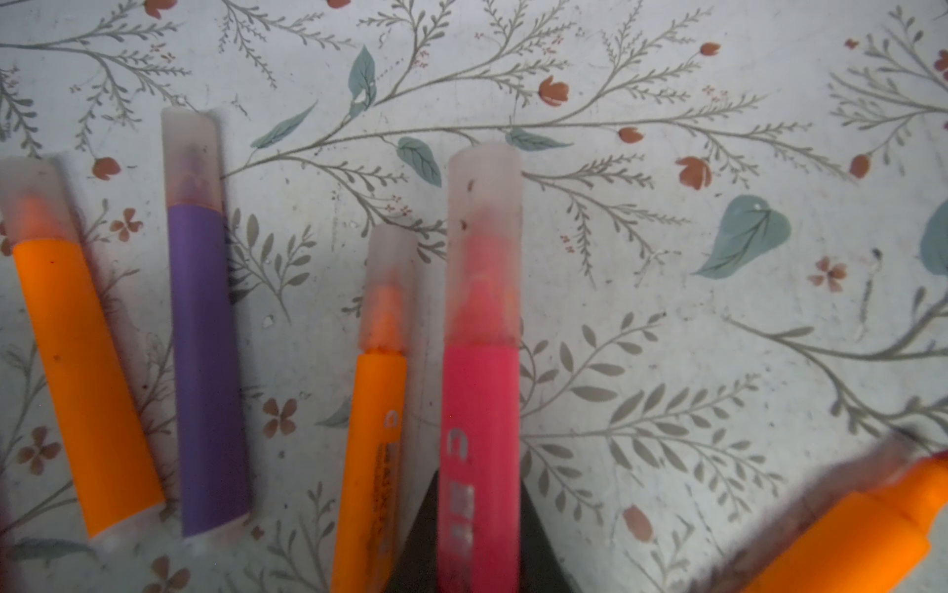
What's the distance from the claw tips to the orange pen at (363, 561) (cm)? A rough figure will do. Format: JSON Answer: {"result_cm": 3}
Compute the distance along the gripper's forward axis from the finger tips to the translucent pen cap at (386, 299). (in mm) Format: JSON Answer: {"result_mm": 32}
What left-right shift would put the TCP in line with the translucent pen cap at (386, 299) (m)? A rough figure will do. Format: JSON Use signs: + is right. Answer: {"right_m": -0.03}
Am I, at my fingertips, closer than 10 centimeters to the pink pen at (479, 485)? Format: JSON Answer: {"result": true}
